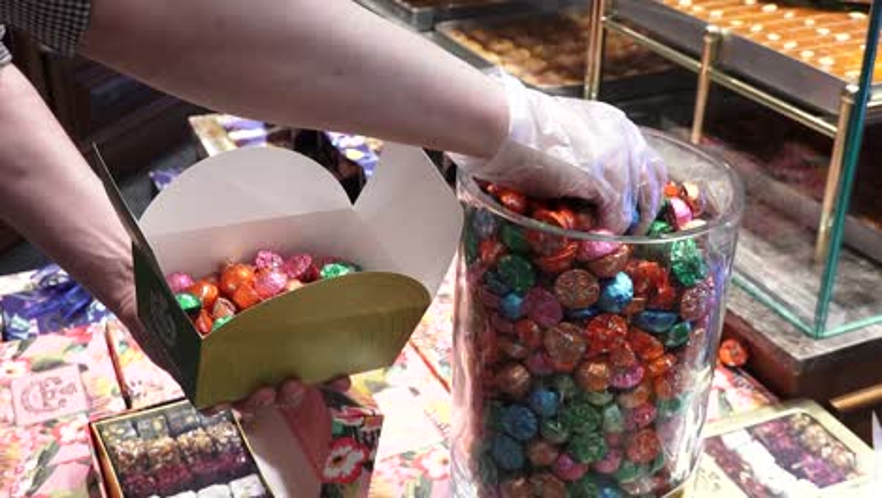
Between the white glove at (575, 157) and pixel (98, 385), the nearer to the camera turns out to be the white glove at (575, 157).
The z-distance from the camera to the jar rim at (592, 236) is 109.0 cm.
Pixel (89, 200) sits 130.0 cm from the camera.
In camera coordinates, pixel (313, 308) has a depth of 104.1 cm.
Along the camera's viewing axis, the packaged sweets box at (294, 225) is 123.4 cm out.
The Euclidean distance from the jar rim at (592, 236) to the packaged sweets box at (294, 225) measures 25.9 cm.
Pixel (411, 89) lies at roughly 103.1 cm from the camera.
